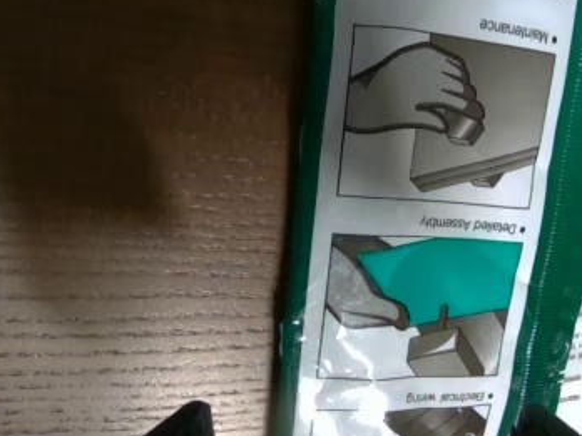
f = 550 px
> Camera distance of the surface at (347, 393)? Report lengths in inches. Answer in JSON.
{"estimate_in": 5.4}
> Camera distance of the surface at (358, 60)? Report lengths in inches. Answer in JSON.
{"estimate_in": 4.8}
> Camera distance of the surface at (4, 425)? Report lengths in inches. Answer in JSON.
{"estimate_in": 5.3}
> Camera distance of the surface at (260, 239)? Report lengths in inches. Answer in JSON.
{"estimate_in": 5.5}
